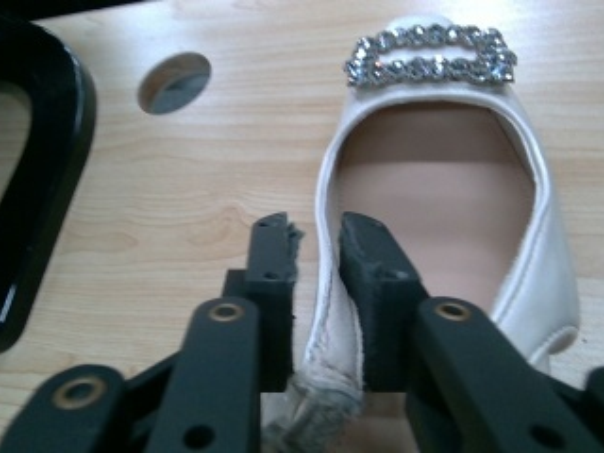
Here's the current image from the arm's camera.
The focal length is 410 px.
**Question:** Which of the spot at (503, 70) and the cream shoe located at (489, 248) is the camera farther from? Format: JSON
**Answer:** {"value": "cream shoe located at (489, 248)"}

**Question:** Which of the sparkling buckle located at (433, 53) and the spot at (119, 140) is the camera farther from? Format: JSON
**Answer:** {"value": "spot at (119, 140)"}

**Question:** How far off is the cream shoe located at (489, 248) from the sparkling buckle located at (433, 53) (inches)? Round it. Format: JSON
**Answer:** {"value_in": 3}

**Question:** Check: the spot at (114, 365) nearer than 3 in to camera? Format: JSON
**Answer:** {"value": false}

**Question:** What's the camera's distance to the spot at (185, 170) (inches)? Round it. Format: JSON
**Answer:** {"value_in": 8}

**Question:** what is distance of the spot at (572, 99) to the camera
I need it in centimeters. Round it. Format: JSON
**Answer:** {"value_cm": 17}

